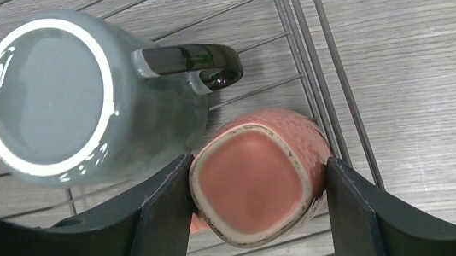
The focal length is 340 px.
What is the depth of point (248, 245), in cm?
12.5
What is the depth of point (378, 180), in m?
0.230
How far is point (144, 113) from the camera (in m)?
0.151
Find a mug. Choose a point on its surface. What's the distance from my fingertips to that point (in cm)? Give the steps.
Where the fingertips would meet: at (262, 166), depth ≈ 14.9 cm
Mug: at (99, 105), depth ≈ 14.4 cm
Ahead = object depth − fingertip depth = 14.4 − 14.9 = -0.5 cm
Right of the fingertips ≈ -7.1 cm
Down from the fingertips ≈ -2.7 cm
Straight-line distance = √(ahead² + right² + down²) = √((-0.5)² + (-7.1)² + (-2.7)²) = 7.6 cm
